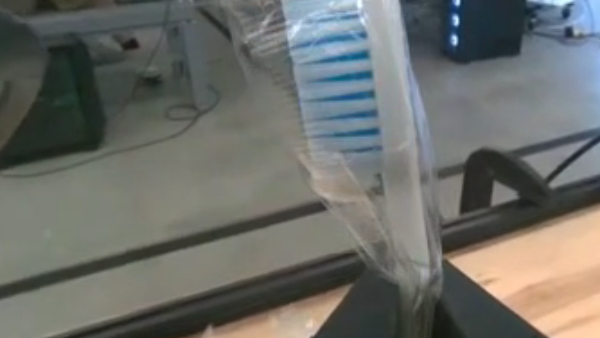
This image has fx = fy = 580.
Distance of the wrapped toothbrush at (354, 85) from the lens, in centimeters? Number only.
7.4
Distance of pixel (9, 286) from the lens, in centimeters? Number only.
186.6
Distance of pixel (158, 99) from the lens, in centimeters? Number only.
318.9
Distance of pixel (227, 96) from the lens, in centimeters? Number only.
320.3
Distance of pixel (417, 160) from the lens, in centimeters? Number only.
7.5
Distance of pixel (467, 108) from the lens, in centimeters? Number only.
289.1
